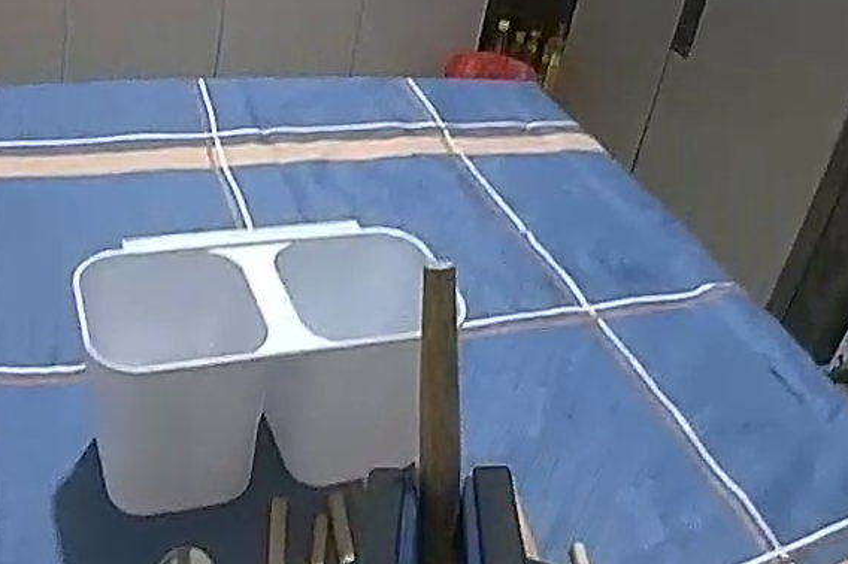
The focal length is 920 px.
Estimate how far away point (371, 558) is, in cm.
10.0
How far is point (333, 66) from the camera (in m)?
2.50
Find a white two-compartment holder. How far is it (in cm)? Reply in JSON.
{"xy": [335, 349], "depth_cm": 34.6}
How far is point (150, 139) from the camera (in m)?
0.63
